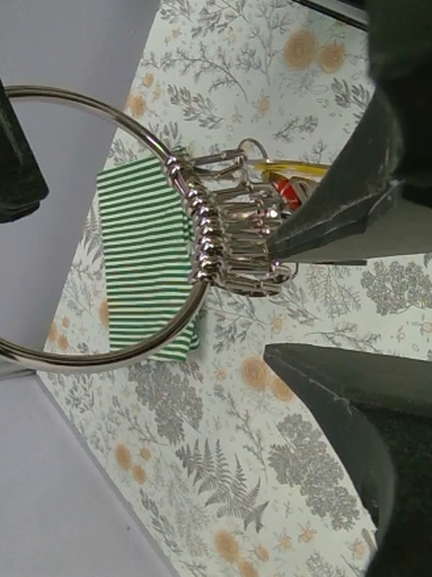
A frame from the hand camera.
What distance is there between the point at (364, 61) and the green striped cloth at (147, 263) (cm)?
Just about 36.1 centimeters.
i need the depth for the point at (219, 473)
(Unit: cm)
Approximately 65.0 centimeters.
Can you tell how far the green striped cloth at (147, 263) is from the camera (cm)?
The camera is 69.2 centimeters from the green striped cloth at (147, 263).
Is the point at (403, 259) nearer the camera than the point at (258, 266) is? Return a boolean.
False
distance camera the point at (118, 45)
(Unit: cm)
I'd say 72.3 centimeters.
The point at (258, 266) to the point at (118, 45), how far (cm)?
I'd say 67.6 centimeters.
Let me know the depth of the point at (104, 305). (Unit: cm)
It's 78.4 centimeters away.
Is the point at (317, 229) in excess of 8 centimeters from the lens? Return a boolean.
True
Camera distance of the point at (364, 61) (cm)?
Looks like 48.8 centimeters.
